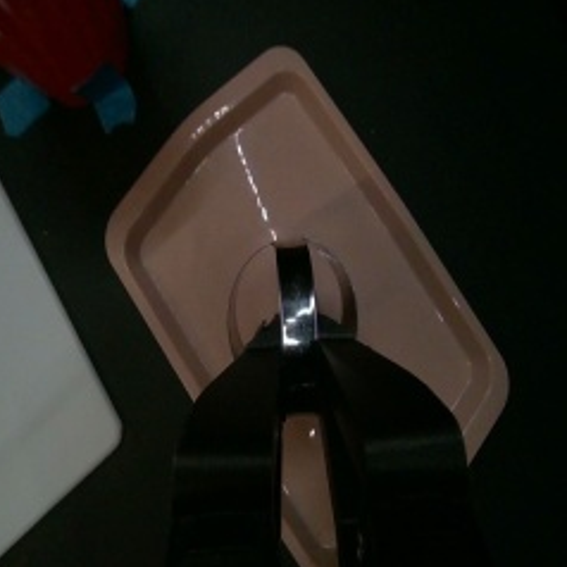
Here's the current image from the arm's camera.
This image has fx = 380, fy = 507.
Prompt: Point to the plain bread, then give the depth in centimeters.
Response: I can't spot any plain bread.

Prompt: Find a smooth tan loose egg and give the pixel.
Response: I don't see the smooth tan loose egg anywhere in the frame.

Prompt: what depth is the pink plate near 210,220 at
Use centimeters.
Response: Approx. 22.5 cm.

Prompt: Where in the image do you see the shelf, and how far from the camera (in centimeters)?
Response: I can't spot any shelf.

